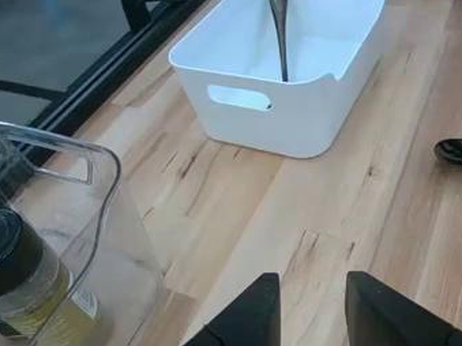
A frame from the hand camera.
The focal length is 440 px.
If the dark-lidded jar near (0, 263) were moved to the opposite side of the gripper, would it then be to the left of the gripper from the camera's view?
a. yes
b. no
b.
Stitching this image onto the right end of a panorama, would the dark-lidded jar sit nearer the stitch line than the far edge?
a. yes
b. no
a.
